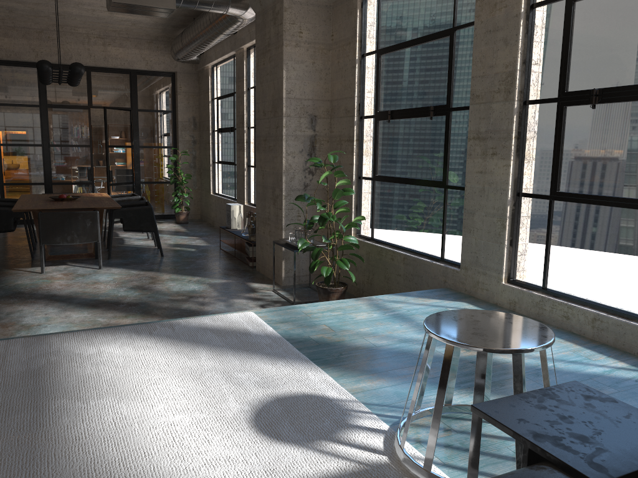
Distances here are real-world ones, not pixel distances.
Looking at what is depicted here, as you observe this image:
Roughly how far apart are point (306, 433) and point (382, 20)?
170 inches

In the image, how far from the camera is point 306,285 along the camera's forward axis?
638 centimetres

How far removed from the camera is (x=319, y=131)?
246 inches

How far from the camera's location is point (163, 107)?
11749 millimetres

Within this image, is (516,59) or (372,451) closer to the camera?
(372,451)

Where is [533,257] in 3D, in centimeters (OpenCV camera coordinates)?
(147, 13, 378)

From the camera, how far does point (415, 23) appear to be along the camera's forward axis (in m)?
4.84

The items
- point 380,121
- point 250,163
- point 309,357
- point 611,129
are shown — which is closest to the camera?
point 309,357

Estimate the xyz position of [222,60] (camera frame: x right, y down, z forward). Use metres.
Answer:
(-1.77, -3.28, 10.16)

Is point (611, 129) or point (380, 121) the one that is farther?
point (380, 121)

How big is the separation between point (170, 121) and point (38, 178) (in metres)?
2.86

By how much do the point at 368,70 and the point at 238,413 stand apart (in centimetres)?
418

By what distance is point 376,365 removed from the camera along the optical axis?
2.85 m

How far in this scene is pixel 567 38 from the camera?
11.2 ft

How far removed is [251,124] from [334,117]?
313cm

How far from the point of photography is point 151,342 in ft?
10.2

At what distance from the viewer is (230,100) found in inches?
392

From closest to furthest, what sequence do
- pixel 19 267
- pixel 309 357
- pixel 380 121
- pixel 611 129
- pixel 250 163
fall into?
pixel 309 357 → pixel 611 129 → pixel 380 121 → pixel 19 267 → pixel 250 163

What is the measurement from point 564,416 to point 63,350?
2521 millimetres

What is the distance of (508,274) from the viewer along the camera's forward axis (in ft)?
13.0

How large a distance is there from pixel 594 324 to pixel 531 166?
1123mm

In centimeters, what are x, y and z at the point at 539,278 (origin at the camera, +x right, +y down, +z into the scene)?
(149, 27, 374)

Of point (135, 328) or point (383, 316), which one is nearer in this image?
point (135, 328)
